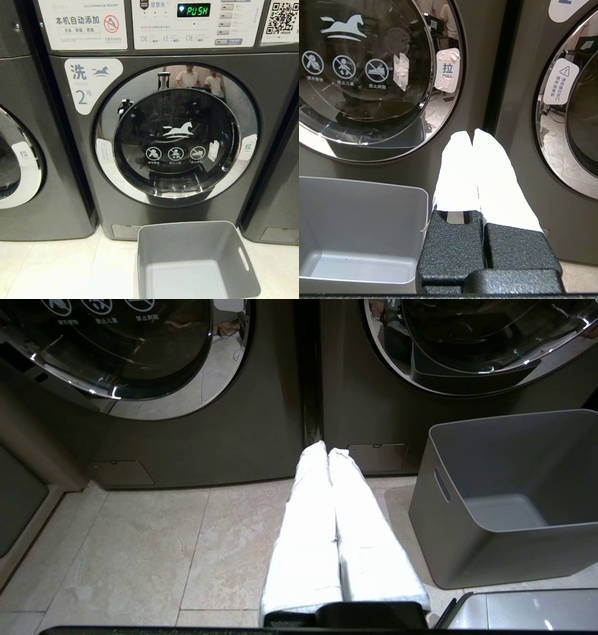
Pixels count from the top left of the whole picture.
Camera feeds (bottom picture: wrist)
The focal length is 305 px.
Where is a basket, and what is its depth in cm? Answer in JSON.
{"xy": [448, 532], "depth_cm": 60.8}
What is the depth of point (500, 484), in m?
0.82
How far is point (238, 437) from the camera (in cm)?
80.7
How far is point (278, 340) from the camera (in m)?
0.62
